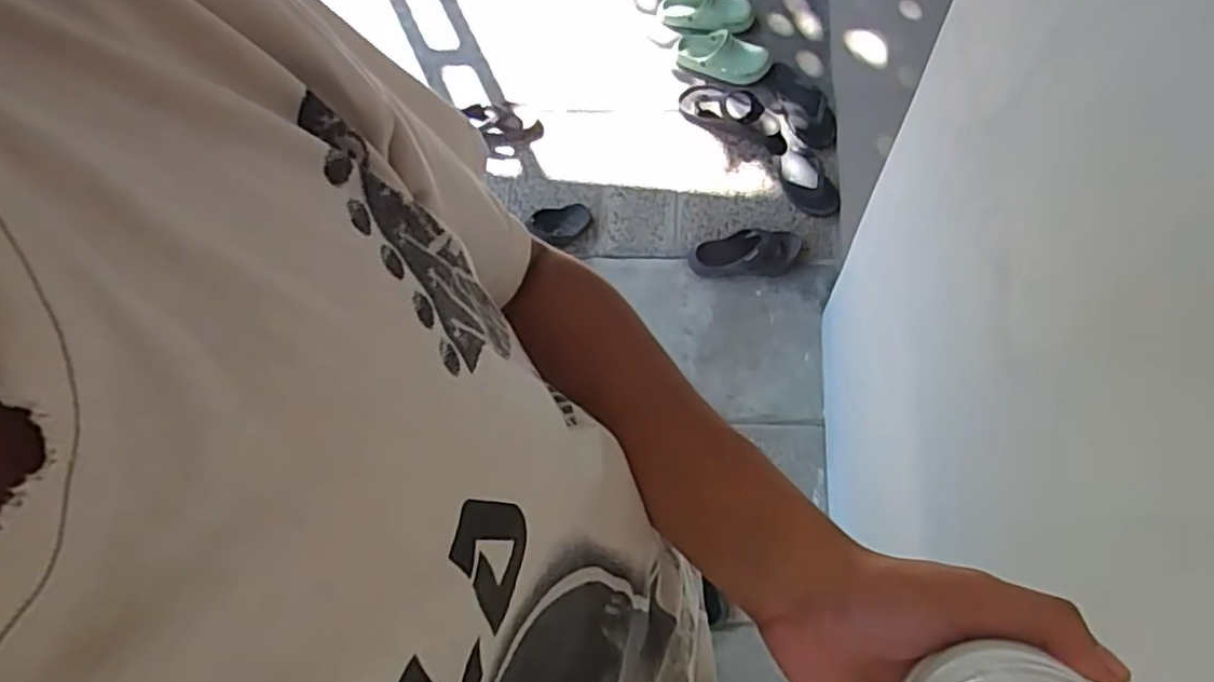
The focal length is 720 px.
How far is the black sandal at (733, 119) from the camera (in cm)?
183.1
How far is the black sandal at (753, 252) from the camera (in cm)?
169.6
